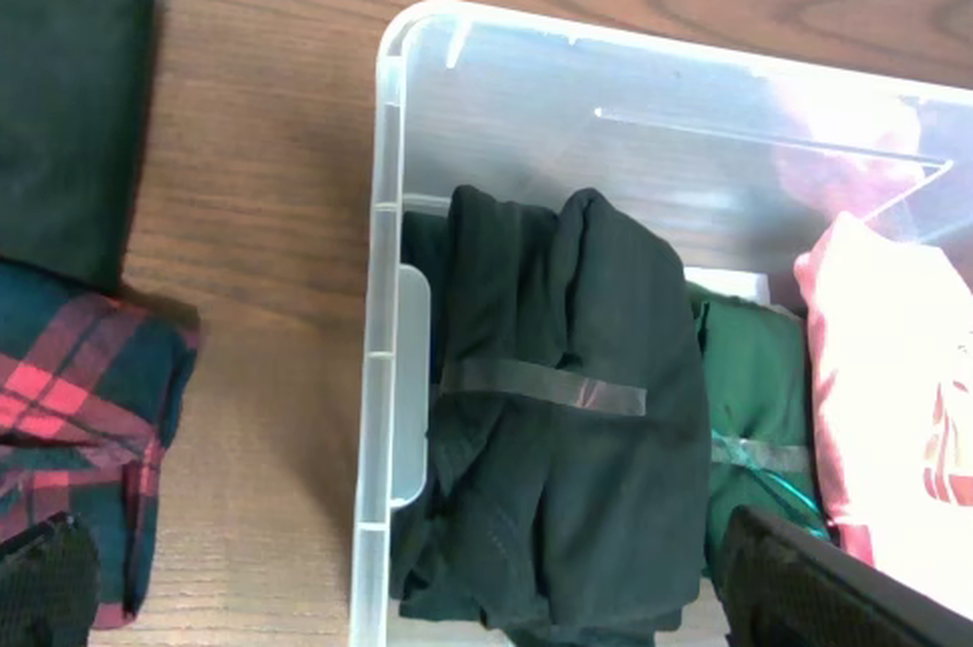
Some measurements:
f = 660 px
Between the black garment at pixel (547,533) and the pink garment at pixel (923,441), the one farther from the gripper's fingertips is the pink garment.
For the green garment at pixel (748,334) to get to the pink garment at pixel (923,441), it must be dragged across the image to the right.
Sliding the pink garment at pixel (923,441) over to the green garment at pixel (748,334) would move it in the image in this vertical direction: up.
